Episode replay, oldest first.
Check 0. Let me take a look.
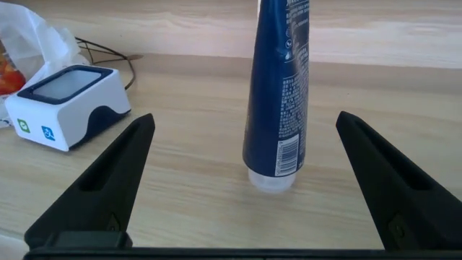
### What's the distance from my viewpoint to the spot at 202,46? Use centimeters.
58cm

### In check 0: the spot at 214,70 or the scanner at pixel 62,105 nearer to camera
the scanner at pixel 62,105

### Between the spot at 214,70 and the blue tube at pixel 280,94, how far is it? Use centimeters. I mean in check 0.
37cm

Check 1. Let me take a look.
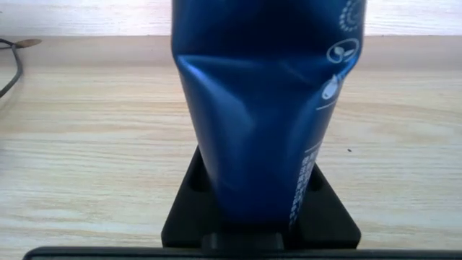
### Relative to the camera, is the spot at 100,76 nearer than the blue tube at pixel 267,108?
no

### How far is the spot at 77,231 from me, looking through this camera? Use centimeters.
16cm

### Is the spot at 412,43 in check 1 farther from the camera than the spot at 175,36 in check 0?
no

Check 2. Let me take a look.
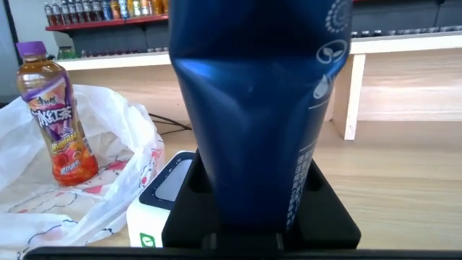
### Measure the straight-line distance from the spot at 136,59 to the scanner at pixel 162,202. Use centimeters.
34cm

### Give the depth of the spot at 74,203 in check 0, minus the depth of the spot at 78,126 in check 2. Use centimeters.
-30cm

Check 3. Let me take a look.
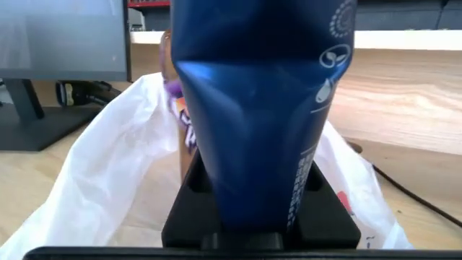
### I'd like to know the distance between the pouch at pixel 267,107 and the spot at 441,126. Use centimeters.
44cm

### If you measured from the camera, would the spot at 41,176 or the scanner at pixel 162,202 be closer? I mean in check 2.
the scanner at pixel 162,202

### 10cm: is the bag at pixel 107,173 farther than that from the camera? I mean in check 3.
yes

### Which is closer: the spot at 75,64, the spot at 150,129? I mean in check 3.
the spot at 150,129

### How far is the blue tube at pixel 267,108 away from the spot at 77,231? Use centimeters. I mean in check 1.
18cm

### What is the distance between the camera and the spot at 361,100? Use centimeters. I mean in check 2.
50cm

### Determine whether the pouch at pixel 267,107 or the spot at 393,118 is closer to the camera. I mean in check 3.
the pouch at pixel 267,107

